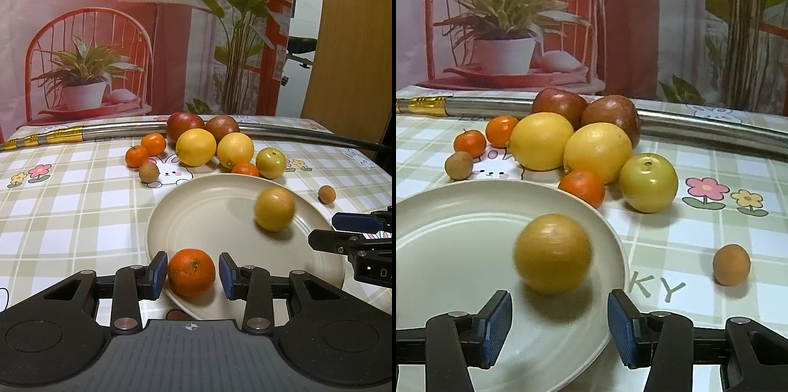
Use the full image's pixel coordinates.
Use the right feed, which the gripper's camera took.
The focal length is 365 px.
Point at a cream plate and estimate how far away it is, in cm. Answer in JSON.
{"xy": [450, 223], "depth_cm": 27.7}
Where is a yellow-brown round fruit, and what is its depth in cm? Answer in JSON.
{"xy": [553, 253], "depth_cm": 18.7}
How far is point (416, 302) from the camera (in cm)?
21.7
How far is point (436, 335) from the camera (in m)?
0.080
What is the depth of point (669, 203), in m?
0.279
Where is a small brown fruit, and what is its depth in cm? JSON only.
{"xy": [731, 264], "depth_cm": 20.9}
